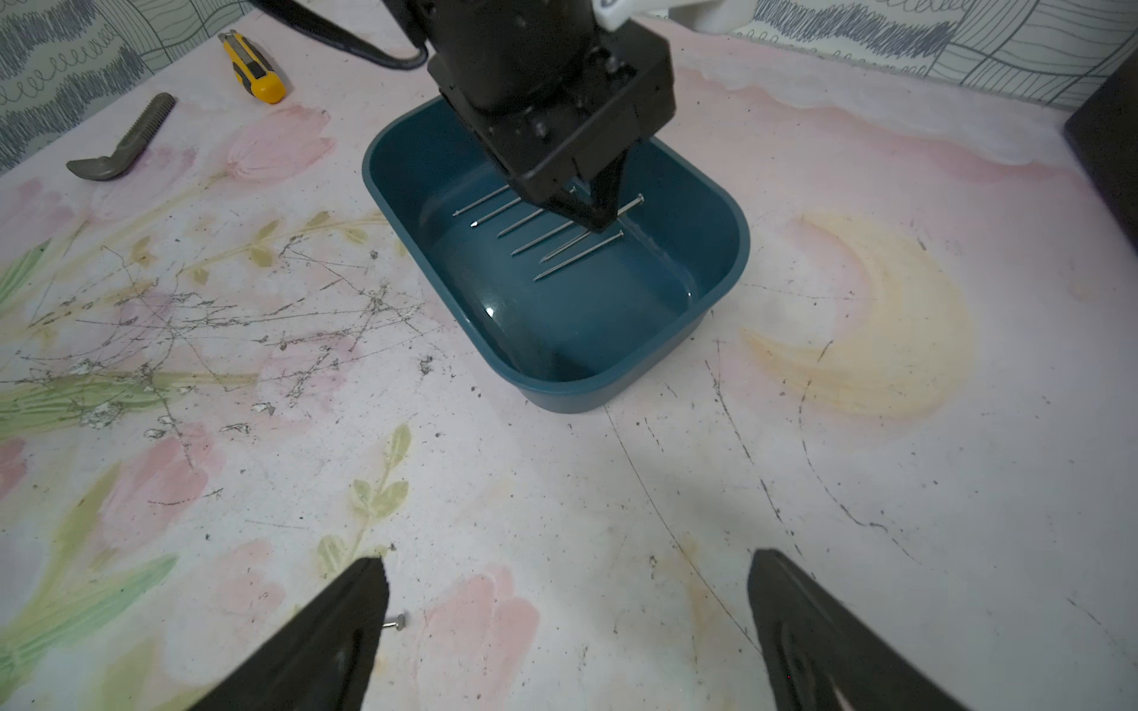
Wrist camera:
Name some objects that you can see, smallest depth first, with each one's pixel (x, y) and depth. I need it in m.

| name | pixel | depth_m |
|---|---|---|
| blue plastic tray | [571, 330] | 0.278 |
| gray hook-shaped tool | [143, 130] | 0.414 |
| yellow utility knife | [258, 77] | 0.421 |

